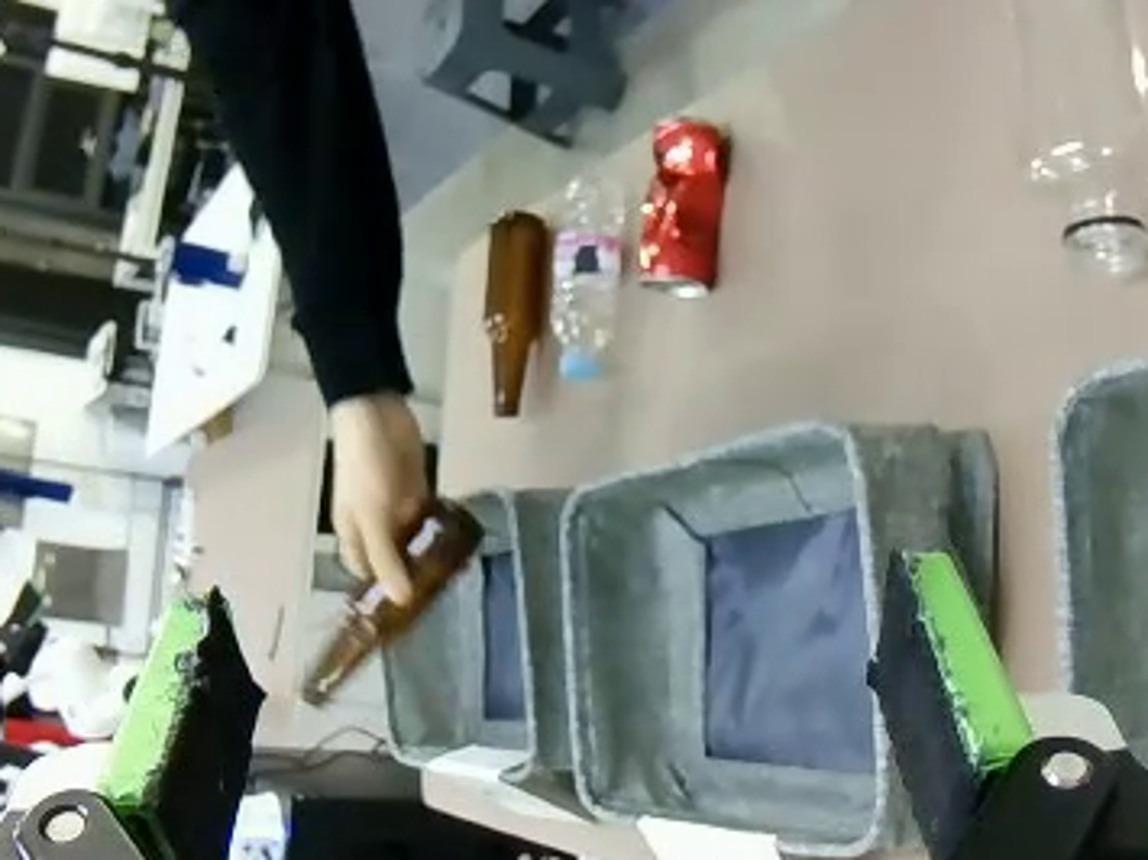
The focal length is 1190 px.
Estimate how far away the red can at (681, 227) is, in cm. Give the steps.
True size ≈ 12.7 cm
Opposite edges: (674, 292), (693, 121)
Size in the image = √((693 − 674)² + (292 − 121)²) = 172 px
Depth = focal length × true size ÷ size in the image = 1190 × 12.7 ÷ 172 = 87.9 cm
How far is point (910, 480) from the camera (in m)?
0.567
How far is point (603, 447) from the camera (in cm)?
96.5
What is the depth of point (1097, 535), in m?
0.449
